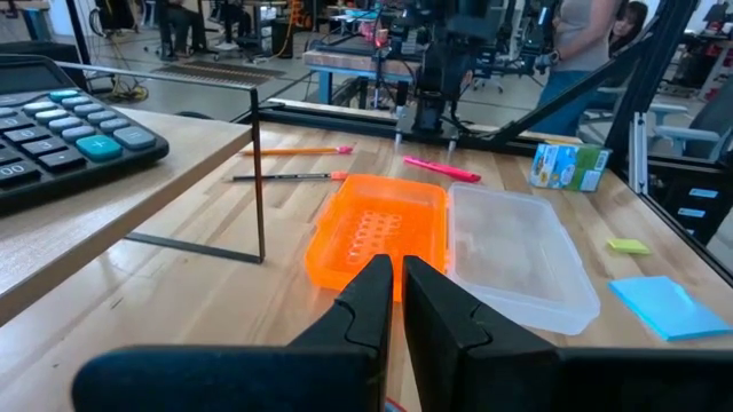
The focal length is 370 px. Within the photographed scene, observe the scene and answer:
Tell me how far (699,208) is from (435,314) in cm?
91.3

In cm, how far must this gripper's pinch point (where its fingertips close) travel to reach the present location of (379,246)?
32.5

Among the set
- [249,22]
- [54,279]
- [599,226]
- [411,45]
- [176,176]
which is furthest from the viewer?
[249,22]

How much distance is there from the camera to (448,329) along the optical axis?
6.5 cm

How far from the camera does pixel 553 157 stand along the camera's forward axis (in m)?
0.59

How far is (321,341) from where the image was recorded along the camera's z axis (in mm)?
59

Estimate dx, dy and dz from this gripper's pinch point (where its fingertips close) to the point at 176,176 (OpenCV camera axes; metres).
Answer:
(-0.128, -0.039, 0.118)

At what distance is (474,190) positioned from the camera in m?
0.51

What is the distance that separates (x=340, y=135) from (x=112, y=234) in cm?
60.3

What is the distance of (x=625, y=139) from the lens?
689 millimetres

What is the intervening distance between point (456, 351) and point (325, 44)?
88.70 inches

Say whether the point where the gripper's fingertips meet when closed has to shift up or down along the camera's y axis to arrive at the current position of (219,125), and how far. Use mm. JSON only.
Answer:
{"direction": "up", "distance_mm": 91}

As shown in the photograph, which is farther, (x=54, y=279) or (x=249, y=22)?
(x=249, y=22)

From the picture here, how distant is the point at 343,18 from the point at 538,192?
1888 millimetres

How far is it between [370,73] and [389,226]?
1.51 meters

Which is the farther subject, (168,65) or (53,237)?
(168,65)

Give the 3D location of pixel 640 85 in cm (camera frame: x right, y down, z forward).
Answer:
(47.7, -21.9, 64.4)

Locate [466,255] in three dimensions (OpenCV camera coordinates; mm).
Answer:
(113, 53, 430)

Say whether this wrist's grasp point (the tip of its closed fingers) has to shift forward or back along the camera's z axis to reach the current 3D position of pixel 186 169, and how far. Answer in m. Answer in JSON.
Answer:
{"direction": "forward", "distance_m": 0.128}

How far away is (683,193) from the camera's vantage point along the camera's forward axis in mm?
717

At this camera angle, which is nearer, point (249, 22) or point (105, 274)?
point (105, 274)

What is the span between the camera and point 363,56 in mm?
1810

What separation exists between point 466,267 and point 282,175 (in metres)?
0.31

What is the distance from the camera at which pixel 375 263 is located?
3.87 inches

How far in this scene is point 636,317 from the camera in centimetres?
36.6

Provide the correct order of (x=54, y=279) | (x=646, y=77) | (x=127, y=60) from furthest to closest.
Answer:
(x=127, y=60) → (x=646, y=77) → (x=54, y=279)

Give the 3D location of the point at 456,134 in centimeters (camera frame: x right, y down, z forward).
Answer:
(17.6, -15.2, 74.7)
